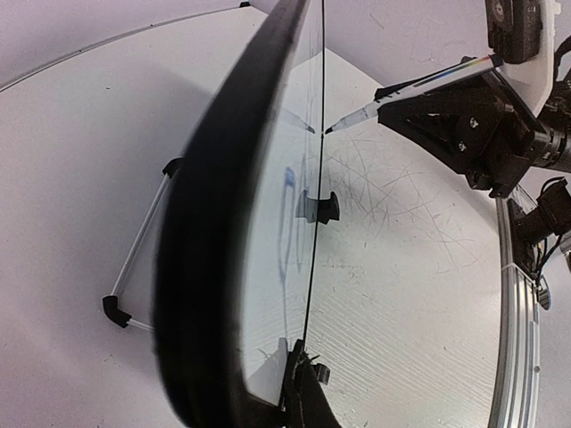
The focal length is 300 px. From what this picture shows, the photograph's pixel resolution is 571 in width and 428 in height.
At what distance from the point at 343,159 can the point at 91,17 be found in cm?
42.1

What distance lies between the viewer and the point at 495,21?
129 mm

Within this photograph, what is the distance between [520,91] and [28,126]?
0.43 meters

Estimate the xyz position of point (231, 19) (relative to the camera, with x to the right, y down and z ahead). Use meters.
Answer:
(-0.094, -0.383, 0.528)

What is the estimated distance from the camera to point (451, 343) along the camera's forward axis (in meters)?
0.28

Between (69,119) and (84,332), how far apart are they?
0.22 m

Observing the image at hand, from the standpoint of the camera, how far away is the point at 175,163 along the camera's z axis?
0.28 meters

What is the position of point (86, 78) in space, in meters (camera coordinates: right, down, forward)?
(-0.235, -0.159, 0.298)

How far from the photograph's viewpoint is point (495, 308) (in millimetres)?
345

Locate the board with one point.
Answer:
(268, 267)

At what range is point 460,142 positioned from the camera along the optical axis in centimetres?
18.2

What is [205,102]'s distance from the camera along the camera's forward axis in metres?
0.35

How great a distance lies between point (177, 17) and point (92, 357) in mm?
565

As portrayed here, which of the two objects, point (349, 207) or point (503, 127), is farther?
point (349, 207)

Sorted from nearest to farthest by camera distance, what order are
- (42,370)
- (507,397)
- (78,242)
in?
(42,370), (78,242), (507,397)

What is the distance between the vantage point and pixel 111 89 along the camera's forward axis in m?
0.30

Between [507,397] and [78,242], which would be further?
[507,397]

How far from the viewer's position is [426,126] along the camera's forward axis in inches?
7.51

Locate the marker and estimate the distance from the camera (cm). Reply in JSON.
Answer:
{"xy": [402, 94], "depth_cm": 17.8}
